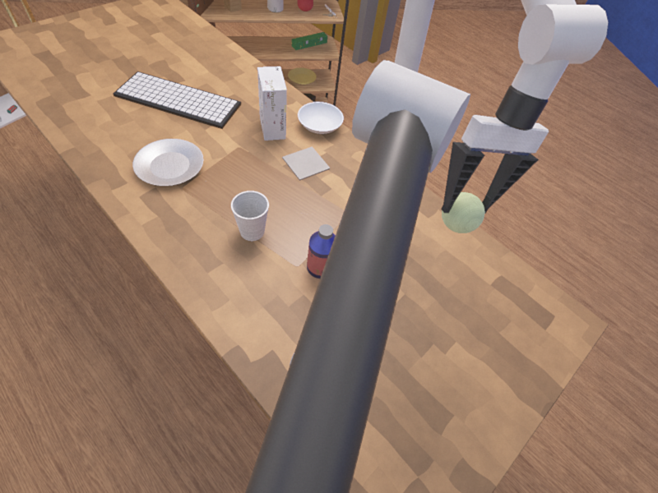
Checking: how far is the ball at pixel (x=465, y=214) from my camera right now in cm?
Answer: 63.7 cm
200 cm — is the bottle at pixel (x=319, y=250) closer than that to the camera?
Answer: yes
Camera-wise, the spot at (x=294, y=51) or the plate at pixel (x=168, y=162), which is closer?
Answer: the plate at pixel (x=168, y=162)
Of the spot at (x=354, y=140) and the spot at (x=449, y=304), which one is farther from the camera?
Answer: the spot at (x=354, y=140)
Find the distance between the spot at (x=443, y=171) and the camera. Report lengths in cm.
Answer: 221.8 cm
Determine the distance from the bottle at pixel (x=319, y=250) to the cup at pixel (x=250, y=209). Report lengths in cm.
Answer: 23.0 cm
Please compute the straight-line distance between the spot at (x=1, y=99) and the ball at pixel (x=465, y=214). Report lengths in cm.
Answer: 260.3 cm
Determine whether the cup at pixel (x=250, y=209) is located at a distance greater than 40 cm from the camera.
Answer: yes
